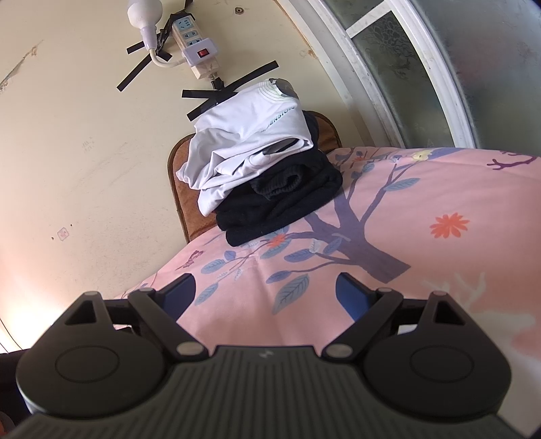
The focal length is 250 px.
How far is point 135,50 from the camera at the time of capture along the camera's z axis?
331 mm

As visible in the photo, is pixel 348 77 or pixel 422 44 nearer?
pixel 422 44

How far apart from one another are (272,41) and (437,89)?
29.1 cm

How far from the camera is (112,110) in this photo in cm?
34.8

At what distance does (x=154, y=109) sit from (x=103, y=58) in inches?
6.97

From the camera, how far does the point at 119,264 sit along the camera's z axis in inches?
15.84

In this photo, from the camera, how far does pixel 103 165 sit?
36.5 centimetres

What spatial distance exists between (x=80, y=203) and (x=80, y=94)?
0.21 metres

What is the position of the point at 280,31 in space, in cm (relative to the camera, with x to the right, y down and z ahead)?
(1.5, -34.3, 35.9)

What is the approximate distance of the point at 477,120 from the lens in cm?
26.6

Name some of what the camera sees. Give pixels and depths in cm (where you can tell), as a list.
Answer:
- pink floral sheet (439, 256)
- power strip (185, 30): 30.1 cm
- black garments (284, 202)

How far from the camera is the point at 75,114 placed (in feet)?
1.10

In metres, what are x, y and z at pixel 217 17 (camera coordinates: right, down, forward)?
(-0.098, -0.369, 0.336)

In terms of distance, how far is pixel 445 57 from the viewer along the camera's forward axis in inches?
9.75

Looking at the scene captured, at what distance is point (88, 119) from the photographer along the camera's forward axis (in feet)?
1.13

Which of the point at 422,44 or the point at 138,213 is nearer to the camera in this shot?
the point at 422,44

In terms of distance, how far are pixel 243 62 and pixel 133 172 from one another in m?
0.26
